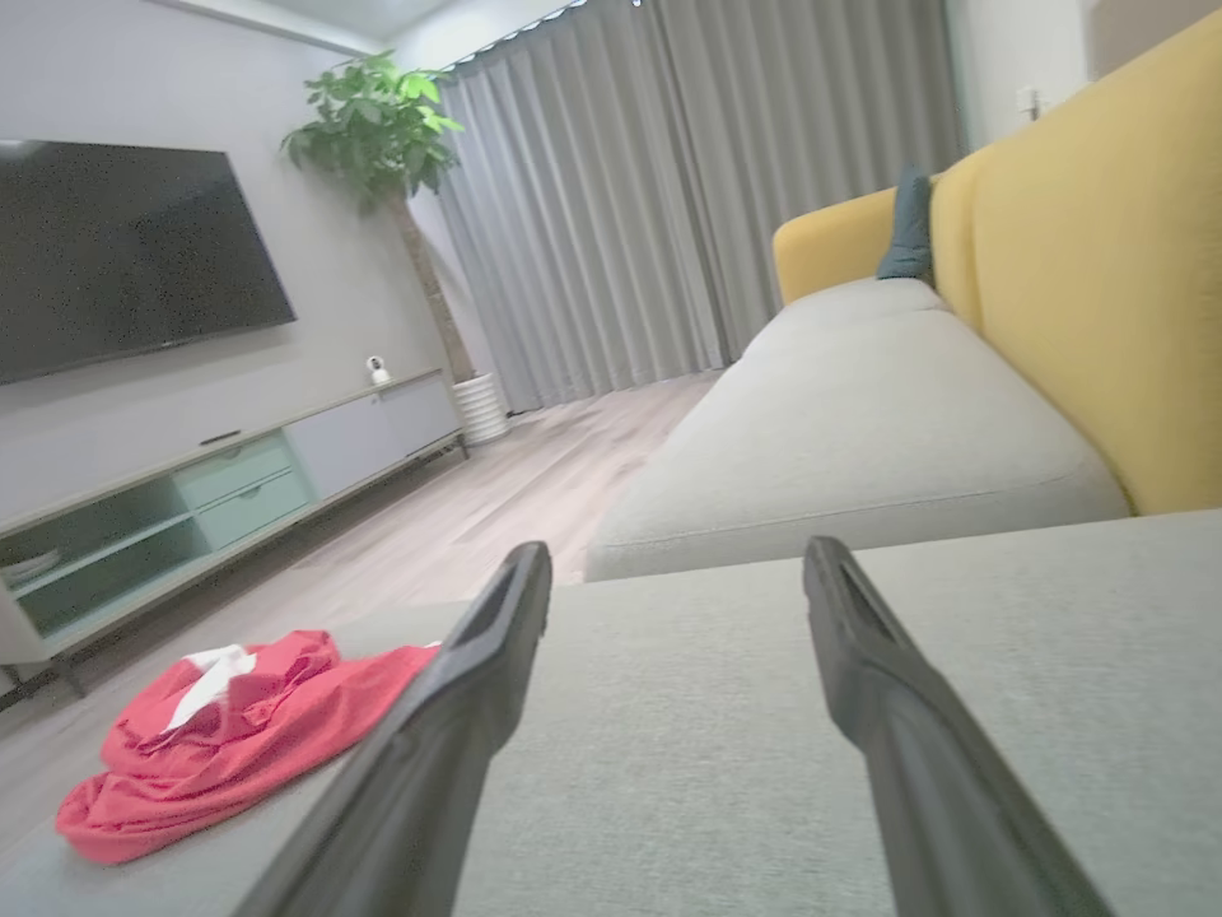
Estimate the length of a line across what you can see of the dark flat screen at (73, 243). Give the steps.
True size ~ 75.7 cm
Endpoints: (52, 143), (99, 361)
Size in the image = sqrt((99 - 52)**2 + (361 - 143)**2) = 223 px
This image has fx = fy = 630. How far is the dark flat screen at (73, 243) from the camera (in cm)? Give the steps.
Distance from the camera = focal length * true size / size in the image = 630 * 75.7 / 223 = 213.9 cm
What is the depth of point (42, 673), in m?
1.845
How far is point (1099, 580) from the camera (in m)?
0.328
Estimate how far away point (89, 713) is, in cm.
155.2
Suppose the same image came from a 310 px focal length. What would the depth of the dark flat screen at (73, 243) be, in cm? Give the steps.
Distance from the camera = focal length * true size / size in the image = 310 * 75.7 / 223 = 105.2 cm
